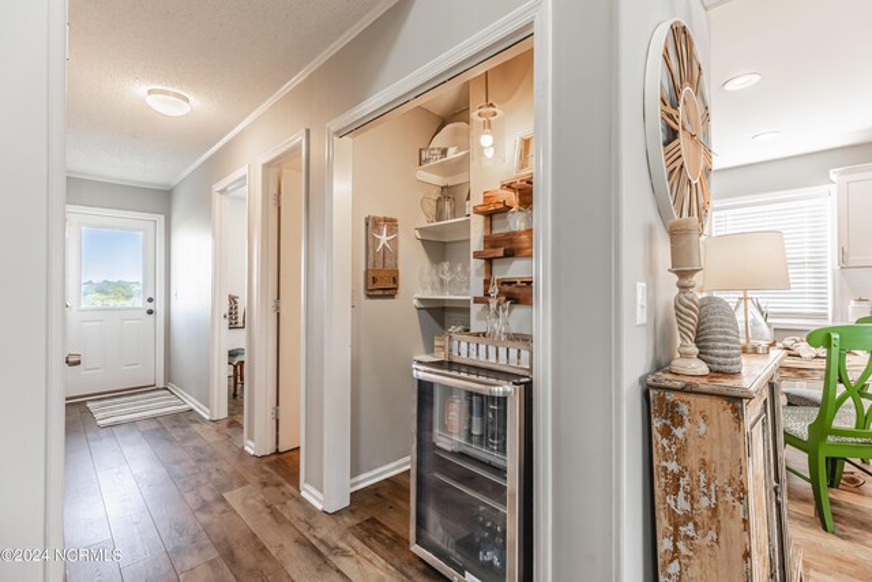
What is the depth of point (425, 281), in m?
2.94
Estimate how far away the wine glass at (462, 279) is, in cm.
279.7
